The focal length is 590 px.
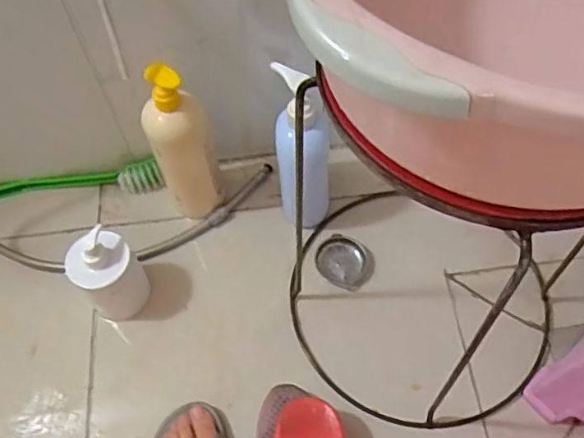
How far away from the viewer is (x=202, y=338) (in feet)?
2.655

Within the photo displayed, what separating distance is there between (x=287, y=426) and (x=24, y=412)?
0.356 meters

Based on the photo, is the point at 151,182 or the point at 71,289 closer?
the point at 71,289

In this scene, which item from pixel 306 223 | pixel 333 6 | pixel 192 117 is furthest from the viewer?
pixel 306 223

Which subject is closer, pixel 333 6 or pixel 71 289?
pixel 333 6

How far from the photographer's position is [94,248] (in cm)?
74.2

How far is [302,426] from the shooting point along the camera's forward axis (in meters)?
0.674

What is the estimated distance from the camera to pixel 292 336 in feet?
2.599

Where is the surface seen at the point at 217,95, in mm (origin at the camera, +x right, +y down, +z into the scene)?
(-109, -179, 856)

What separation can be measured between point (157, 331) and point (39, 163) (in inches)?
13.67

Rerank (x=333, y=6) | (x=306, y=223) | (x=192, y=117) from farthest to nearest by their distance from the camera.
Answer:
1. (x=306, y=223)
2. (x=192, y=117)
3. (x=333, y=6)

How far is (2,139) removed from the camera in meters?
0.895

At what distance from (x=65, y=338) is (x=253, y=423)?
0.291 meters

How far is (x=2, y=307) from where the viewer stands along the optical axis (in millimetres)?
844

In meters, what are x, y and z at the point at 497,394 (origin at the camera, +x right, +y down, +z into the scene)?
(0.262, 0.224, 0.742)

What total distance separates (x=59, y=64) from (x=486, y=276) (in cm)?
65.3

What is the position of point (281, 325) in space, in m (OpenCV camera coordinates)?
(-0.015, 0.145, 0.799)

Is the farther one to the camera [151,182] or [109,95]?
[151,182]

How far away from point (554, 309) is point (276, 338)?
38.2 centimetres

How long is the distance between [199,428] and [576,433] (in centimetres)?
46.7

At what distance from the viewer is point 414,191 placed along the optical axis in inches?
15.33

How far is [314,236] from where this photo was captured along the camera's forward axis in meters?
0.868

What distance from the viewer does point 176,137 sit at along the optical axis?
2.522 ft
